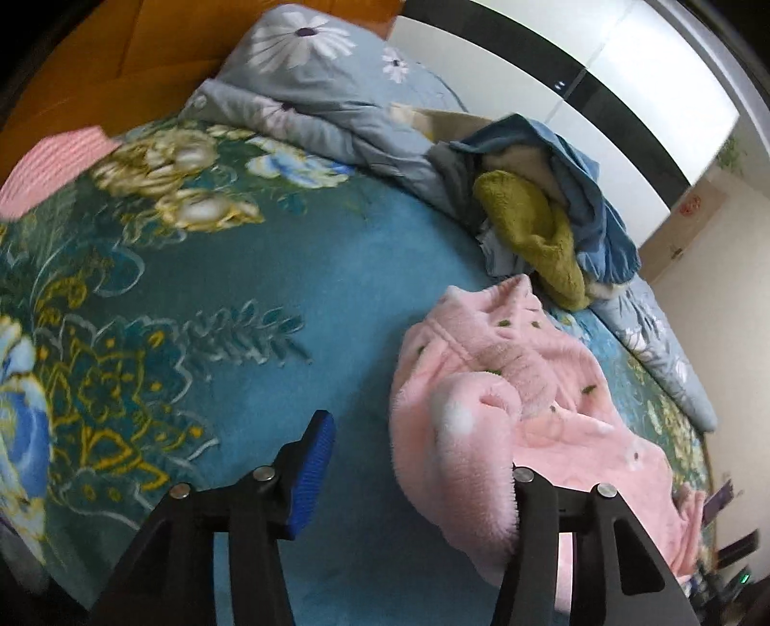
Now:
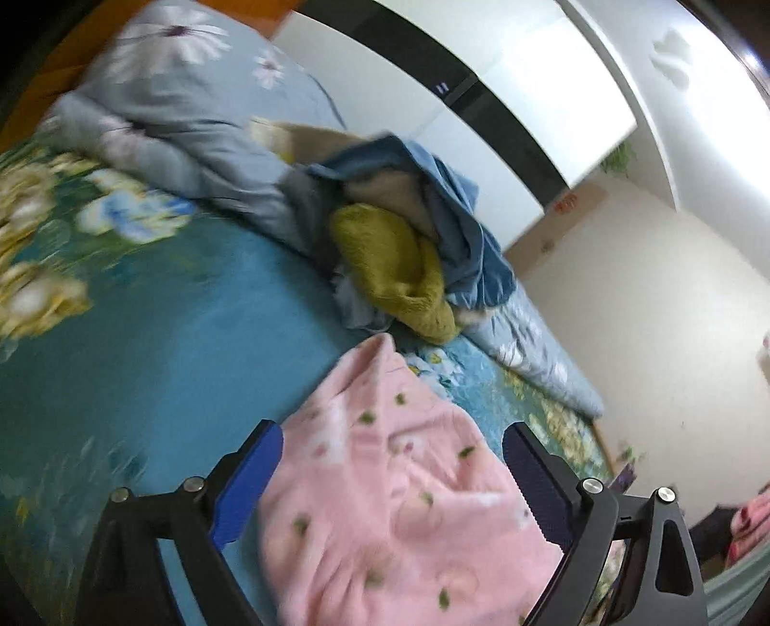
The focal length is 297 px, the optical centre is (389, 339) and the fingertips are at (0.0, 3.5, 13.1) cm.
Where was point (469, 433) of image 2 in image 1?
[593, 373]
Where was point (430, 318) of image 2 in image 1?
[562, 269]
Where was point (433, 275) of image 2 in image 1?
[563, 229]
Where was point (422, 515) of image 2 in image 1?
[543, 424]
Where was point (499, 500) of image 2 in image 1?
[615, 431]
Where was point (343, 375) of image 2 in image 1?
[485, 303]
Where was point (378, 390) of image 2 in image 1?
[516, 307]
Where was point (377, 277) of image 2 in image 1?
[516, 227]
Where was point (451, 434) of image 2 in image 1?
[577, 370]
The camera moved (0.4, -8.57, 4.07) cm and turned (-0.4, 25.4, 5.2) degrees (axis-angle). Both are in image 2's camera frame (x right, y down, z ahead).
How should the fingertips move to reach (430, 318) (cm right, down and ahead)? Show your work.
Match in image 1: (562, 269)
Lens distortion: too large to triangulate
Depth ~ 36.8 cm
Right of the camera = (x - centre x) * depth / focal length = (430 - 389) * 36.8 / 297 = 5.1 cm
Down from the camera = (y - centre y) * depth / focal length = (318 - 339) * 36.8 / 297 = -2.6 cm
Offset = (right, down, depth) - fingertips = (5.1, -2.6, 36.8) - (0.0, 3.5, 13.1) = (5.1, -6.1, 23.7) cm
Between the fingers? no
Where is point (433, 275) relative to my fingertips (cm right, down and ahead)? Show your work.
Match in image 1: (563, 229)
Lens distortion: too large to triangulate
Depth ~ 36.0 cm
Right of the camera ~ 5.4 cm
Down from the camera ~ -8.0 cm
Offset = (right, down, depth) - fingertips = (5.4, -8.0, 36.0) - (0.0, 3.5, 13.1) = (5.4, -11.5, 22.9) cm
Between the fingers? no
